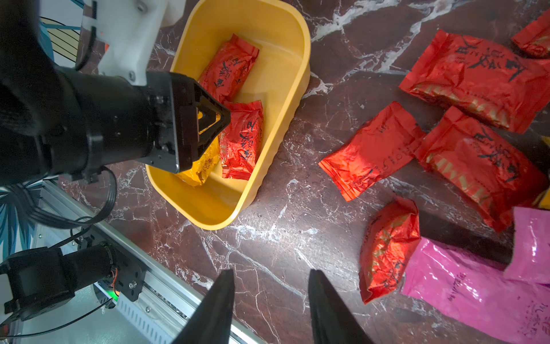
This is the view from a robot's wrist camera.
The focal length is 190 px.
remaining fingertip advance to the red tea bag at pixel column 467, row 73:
5 in
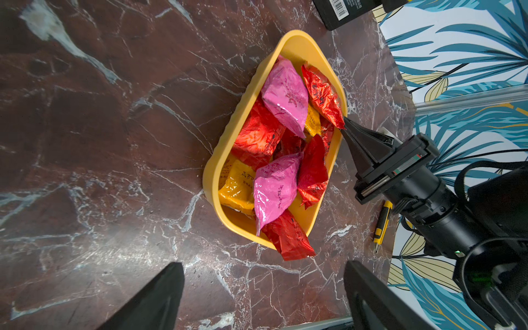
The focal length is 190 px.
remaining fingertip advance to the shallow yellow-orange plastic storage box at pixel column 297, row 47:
9 in
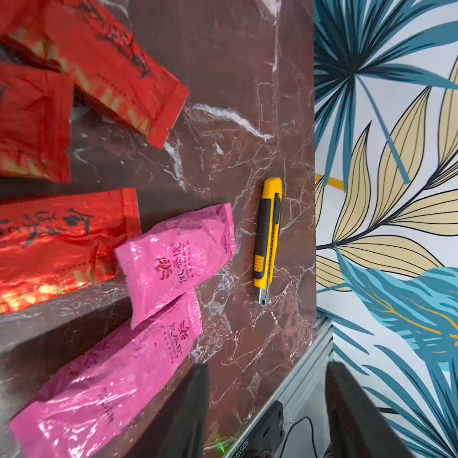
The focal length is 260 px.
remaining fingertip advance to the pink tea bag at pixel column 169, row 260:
4 in
